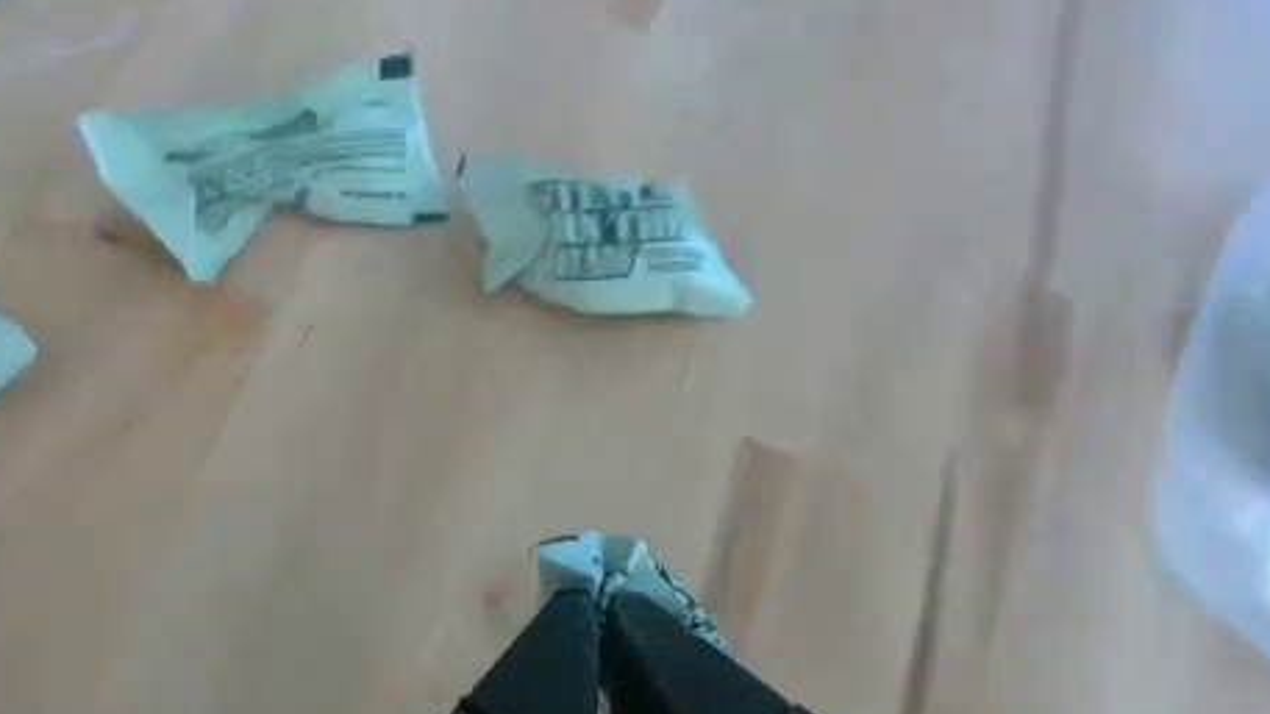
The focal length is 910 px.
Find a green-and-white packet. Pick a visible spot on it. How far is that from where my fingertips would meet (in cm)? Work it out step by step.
Where the fingertips would meet: at (621, 639), depth ≈ 10.9 cm
Green-and-white packet: at (604, 243), depth ≈ 15.9 cm
Forward = object depth - fingertip depth = 15.9 - 10.9 = 5.0 cm
Right of the fingertips ≈ 0.2 cm
Down from the fingertips ≈ -6.1 cm
Total distance = sqrt(forward^2 + right^2 + down^2) = sqrt(5.0^2 + 0.2^2 + (-6.1)^2) = 7.9 cm
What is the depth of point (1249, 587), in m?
0.190
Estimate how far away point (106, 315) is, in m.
0.148
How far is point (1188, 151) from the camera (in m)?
0.224
